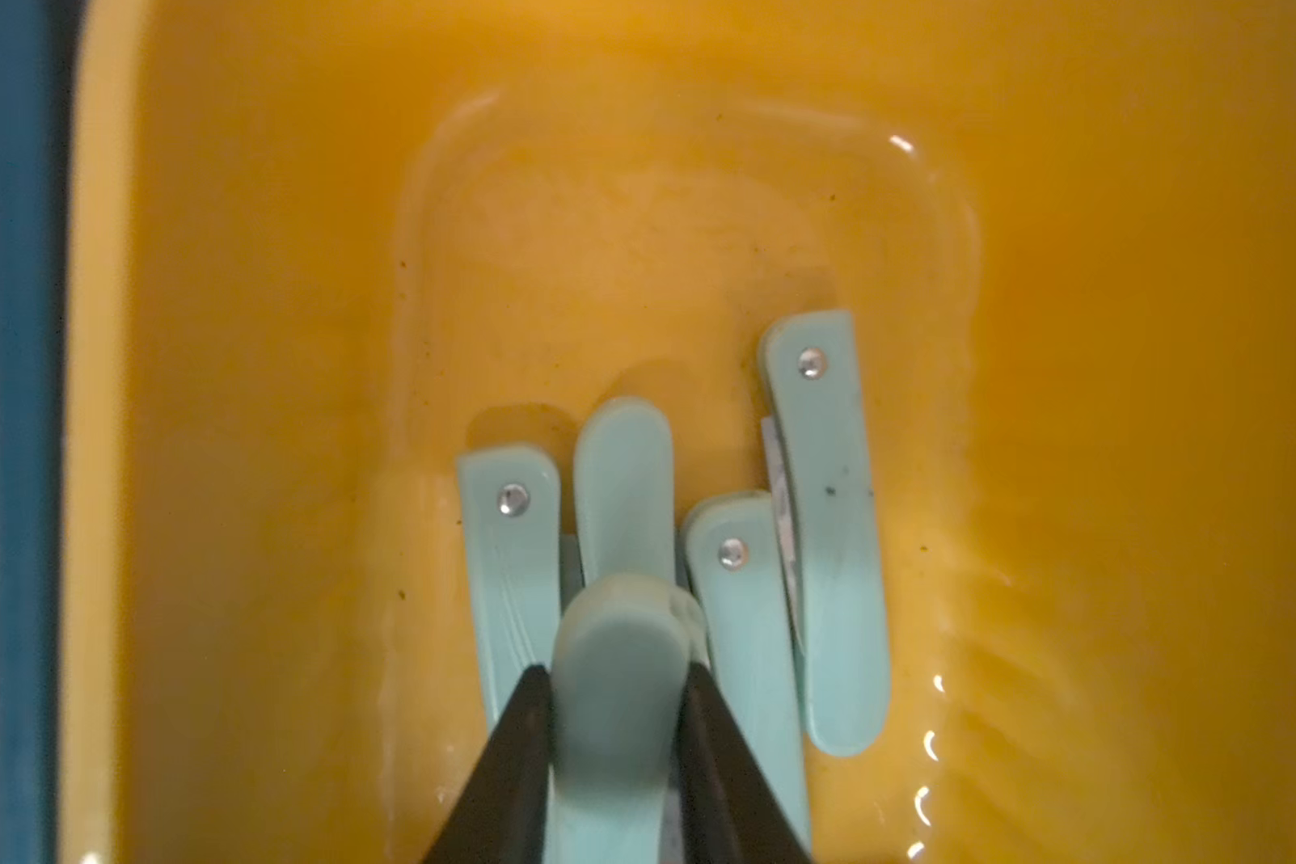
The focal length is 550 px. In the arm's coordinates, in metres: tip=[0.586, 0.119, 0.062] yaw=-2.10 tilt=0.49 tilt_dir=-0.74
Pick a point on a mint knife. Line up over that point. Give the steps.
Mint knife: at (612, 623)
Going straight down, the gripper lands at: (619, 694)
Error right in the picture ~ -0.003 m
Error up in the picture ~ 0.017 m
Picture right, in the arm's axes = (cos(yaw), sin(yaw)) = (cos(-2.10), sin(-2.10)) = (-0.505, -0.863)
Picture up, in the arm's axes = (-sin(yaw), cos(yaw)) = (0.863, -0.505)
Move = error right * picture right + error up * picture up = -0.003 * (-0.505, -0.863) + 0.017 * (0.863, -0.505) = (0.016, -0.006) m
Target = tip + move = (0.586, 0.119) + (0.016, -0.006) = (0.602, 0.113) m
Length of the move = sqrt(0.016**2 + (-0.006)**2) = 0.017 m
Lined up before moving (within 0.02 m)? 0.017 < 0.02, so yes
